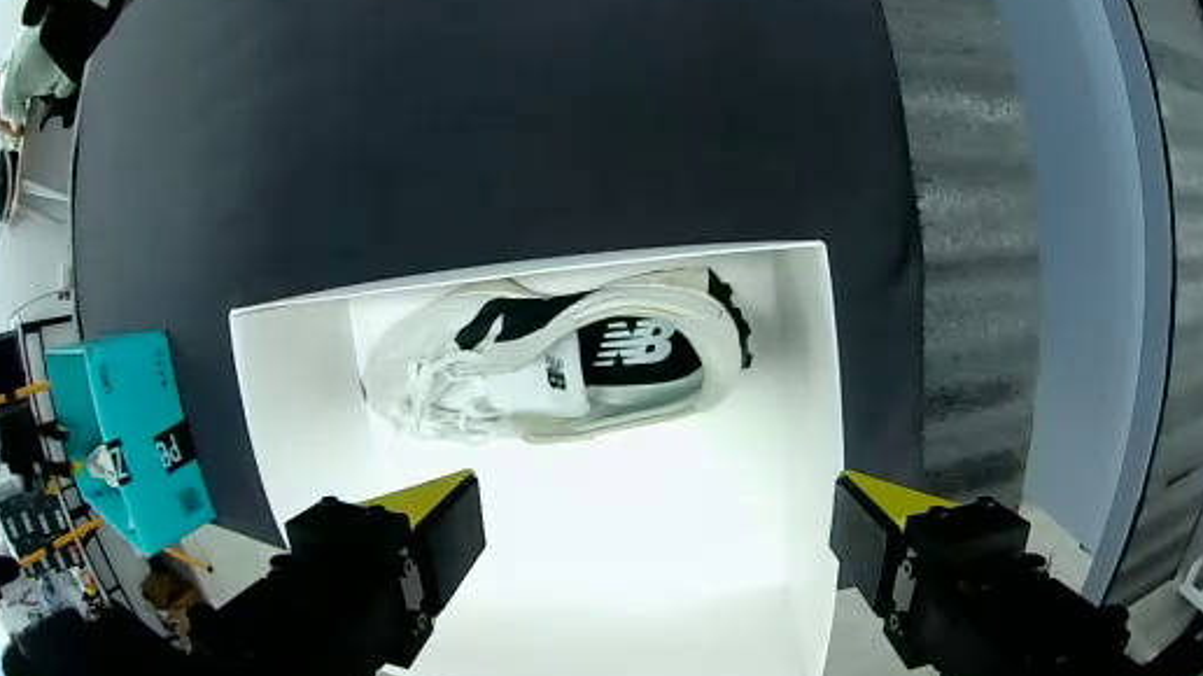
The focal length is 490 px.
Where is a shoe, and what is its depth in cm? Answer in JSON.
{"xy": [502, 357], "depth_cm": 29.1}
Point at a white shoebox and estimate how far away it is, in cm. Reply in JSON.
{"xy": [651, 574], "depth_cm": 37.9}
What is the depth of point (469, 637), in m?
0.328
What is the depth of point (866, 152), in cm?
33.5
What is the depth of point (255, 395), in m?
0.260
